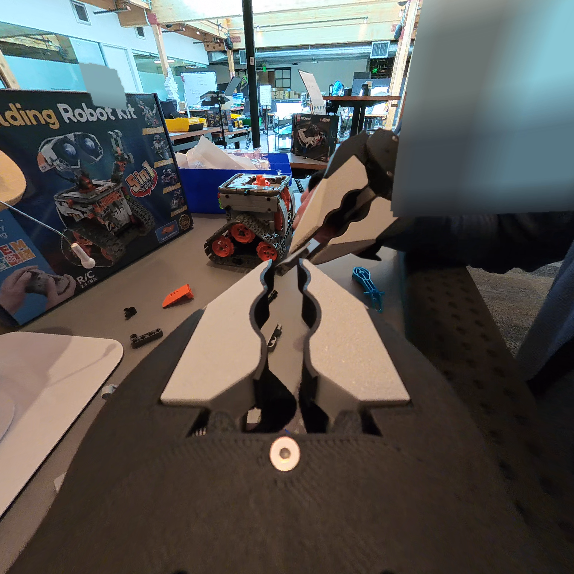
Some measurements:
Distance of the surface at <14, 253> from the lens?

10.6 in

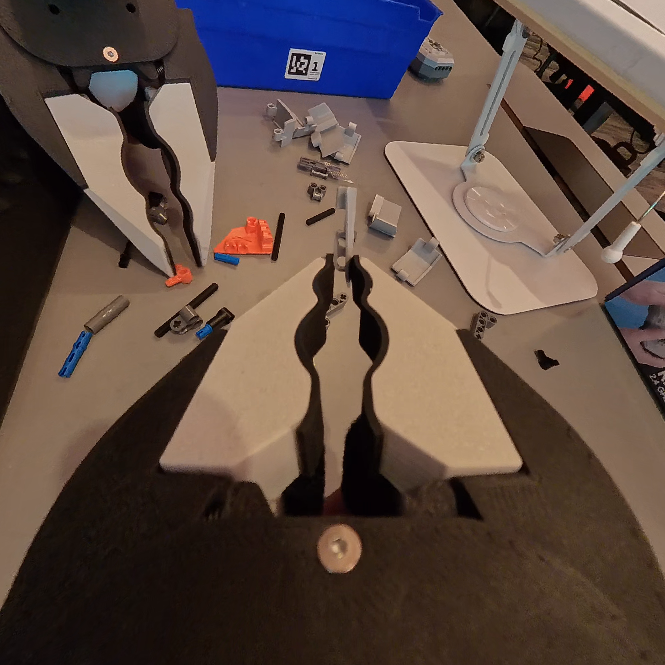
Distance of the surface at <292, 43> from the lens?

12.8 in

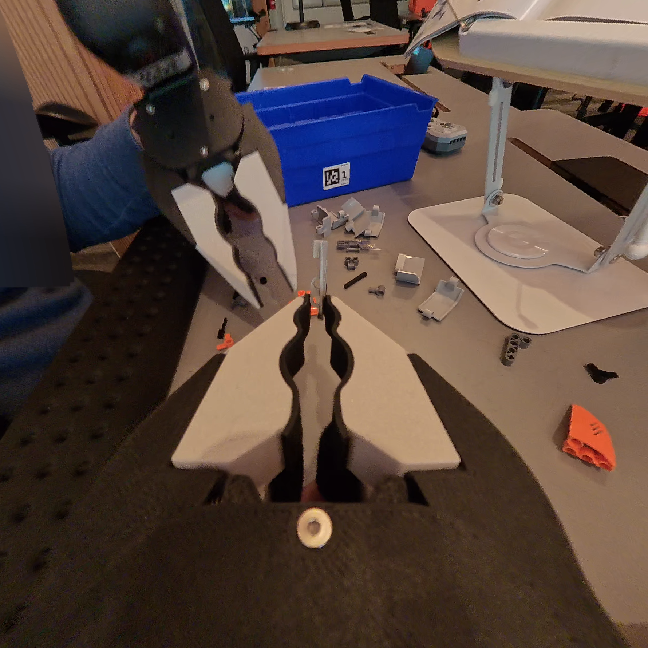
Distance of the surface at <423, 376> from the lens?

3.4 in

